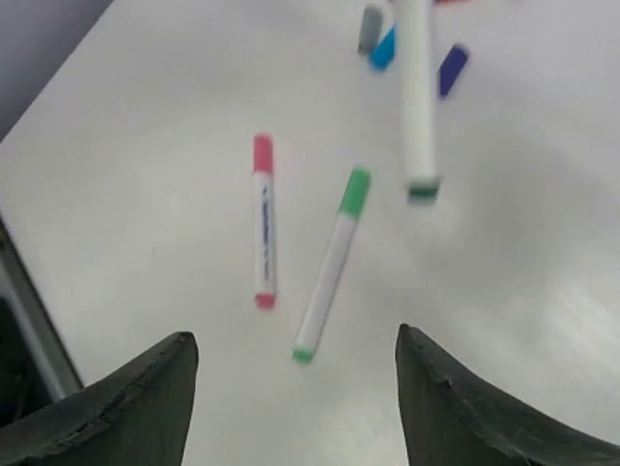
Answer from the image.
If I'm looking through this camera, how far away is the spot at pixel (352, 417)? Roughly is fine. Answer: Around 32 centimetres.
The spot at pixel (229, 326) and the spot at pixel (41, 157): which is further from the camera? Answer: That's the spot at pixel (41, 157).
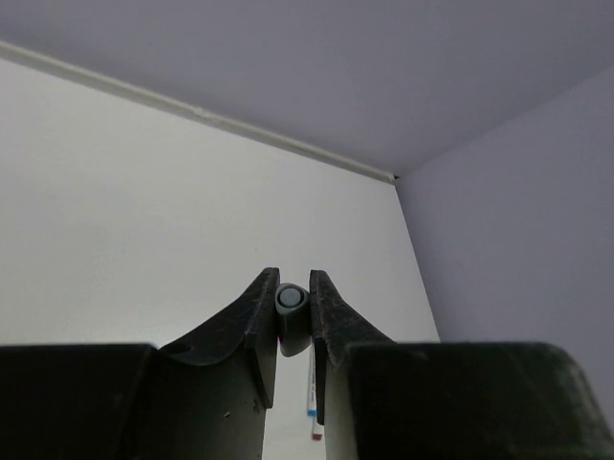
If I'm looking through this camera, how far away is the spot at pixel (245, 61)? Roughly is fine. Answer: Around 49 centimetres.
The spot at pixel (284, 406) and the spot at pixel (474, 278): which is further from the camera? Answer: That's the spot at pixel (474, 278).
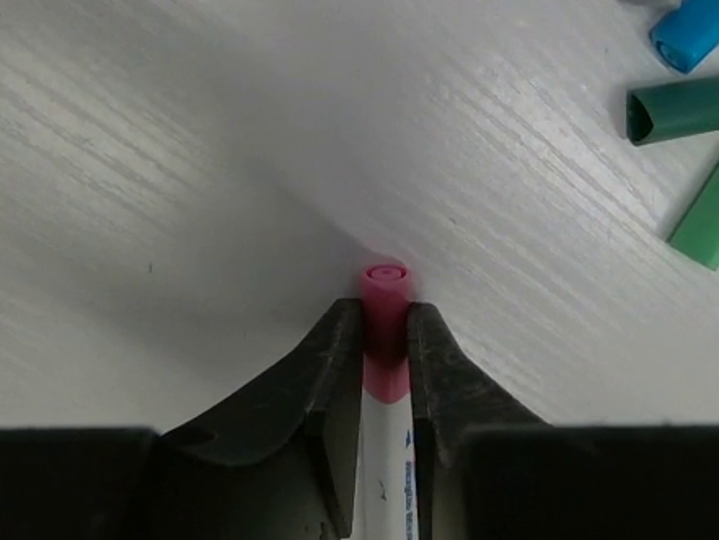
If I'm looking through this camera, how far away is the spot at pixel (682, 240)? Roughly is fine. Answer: Around 15 centimetres.
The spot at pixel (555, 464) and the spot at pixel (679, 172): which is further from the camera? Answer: That's the spot at pixel (679, 172).
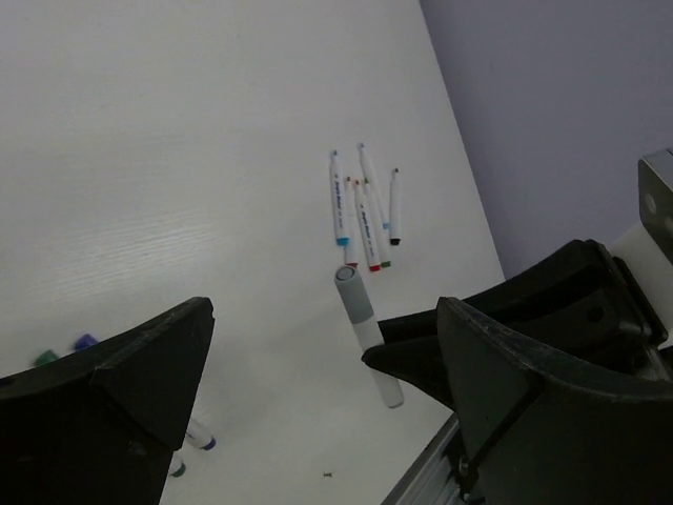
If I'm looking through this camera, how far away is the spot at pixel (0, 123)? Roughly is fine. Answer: Around 25 centimetres.
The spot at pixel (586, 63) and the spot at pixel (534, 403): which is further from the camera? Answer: That's the spot at pixel (586, 63).
